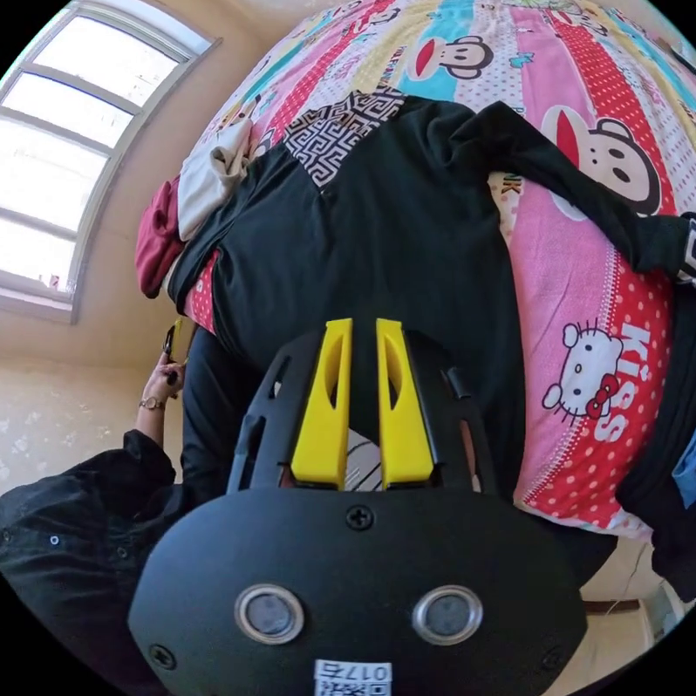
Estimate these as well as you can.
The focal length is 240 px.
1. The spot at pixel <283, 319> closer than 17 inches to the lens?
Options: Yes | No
Yes
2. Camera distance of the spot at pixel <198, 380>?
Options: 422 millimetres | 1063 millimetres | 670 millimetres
422 millimetres
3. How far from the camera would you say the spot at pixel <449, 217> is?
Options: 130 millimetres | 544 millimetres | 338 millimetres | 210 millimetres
210 millimetres
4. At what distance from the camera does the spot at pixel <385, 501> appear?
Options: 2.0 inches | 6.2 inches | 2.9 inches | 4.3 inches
2.0 inches
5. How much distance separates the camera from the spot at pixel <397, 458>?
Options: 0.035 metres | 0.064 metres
0.064 metres
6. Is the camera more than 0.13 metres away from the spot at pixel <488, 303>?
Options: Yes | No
Yes
